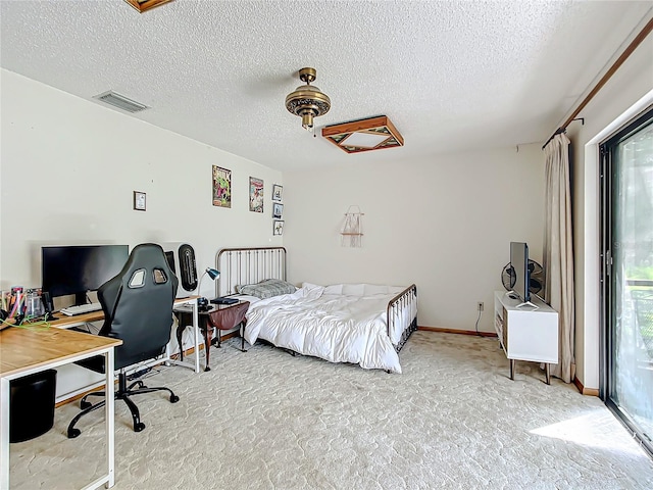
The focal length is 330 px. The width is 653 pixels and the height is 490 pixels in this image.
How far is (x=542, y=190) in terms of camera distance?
3996mm

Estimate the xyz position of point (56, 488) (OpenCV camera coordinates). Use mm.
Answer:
(-1375, 1240, 1661)

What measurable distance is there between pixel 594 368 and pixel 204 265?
12.8 ft

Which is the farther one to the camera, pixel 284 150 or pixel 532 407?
pixel 284 150

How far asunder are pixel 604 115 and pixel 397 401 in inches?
99.4

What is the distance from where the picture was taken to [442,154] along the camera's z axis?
4426 millimetres

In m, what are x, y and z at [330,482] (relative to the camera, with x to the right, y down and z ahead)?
(0.02, 1.23, 1.69)

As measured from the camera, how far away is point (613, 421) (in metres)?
2.21

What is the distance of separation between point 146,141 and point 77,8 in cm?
165

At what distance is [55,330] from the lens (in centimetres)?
196

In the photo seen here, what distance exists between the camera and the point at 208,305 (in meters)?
3.46

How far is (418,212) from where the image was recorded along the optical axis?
15.1ft

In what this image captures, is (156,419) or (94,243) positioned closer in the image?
(156,419)

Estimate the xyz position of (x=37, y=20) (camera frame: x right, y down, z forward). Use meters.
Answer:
(-1.54, -1.19, 1.74)

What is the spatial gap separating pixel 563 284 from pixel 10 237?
4.30 metres

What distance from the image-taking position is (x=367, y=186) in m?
4.90

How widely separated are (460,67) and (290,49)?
114 centimetres

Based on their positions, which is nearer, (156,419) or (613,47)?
(613,47)

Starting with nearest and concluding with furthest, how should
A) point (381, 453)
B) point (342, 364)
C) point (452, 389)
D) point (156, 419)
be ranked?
point (381, 453) → point (156, 419) → point (452, 389) → point (342, 364)

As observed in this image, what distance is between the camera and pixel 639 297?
2.09 metres

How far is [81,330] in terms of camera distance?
2.67m

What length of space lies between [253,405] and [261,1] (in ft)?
8.49

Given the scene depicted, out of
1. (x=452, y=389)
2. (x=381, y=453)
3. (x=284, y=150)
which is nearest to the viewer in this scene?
(x=381, y=453)
